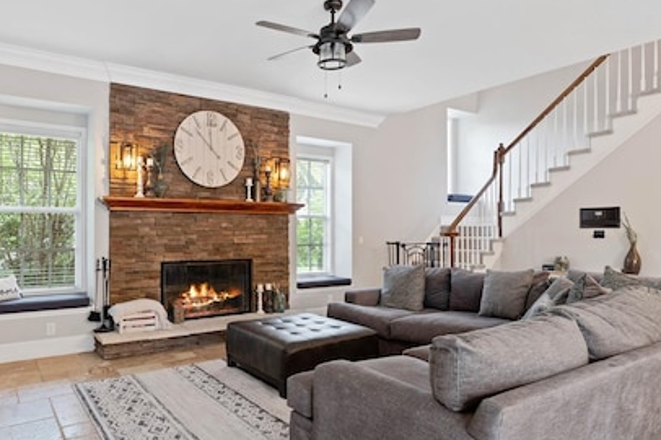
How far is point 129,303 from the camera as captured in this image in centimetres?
443

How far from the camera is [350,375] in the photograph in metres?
2.04

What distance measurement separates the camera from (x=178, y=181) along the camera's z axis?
16.4ft

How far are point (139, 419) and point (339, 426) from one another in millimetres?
1513

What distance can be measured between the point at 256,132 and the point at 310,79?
990 millimetres

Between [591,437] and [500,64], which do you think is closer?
[591,437]

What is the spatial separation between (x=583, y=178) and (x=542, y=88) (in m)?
1.99

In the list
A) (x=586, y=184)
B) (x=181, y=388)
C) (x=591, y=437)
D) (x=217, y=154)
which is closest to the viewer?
(x=591, y=437)

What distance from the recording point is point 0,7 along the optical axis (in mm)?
3138

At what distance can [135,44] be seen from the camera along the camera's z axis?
3963mm

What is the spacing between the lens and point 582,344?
78.5 inches

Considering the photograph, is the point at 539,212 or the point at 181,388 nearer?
the point at 181,388

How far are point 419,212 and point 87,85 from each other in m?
5.23

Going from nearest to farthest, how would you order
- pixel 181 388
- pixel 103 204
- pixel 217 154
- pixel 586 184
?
pixel 181 388 → pixel 103 204 → pixel 217 154 → pixel 586 184

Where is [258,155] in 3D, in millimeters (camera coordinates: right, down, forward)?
(-941, -808, 5711)

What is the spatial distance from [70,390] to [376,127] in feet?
17.7

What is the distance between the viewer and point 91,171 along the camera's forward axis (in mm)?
4412

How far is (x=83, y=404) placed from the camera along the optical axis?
2970mm

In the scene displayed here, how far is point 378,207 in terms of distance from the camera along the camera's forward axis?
7.09m

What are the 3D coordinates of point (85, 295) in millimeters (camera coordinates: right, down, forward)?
(-2595, 801, 4473)

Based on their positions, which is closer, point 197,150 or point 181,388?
point 181,388

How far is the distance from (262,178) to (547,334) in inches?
168

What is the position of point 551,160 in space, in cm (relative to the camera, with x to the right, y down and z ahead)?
(301, -82, 701)
